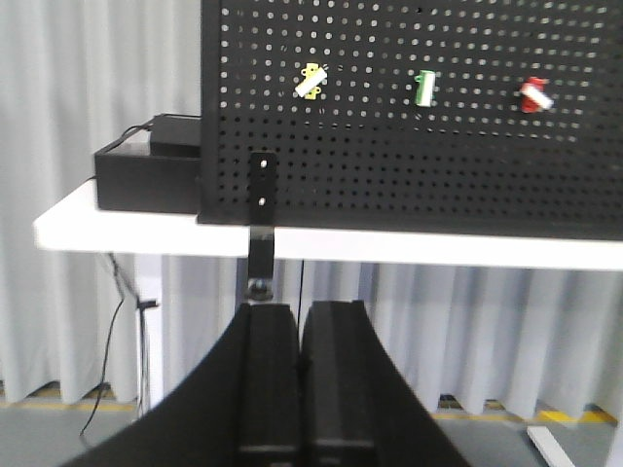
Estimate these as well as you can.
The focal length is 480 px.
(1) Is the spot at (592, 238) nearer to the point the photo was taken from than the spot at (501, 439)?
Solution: Yes
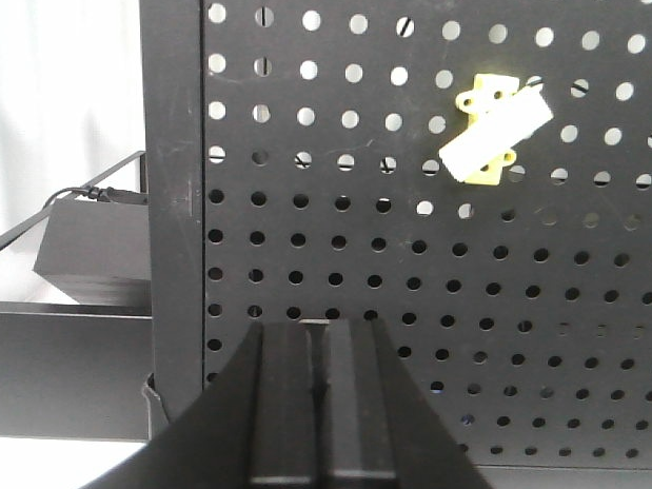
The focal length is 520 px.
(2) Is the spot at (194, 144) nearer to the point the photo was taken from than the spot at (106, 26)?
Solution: Yes
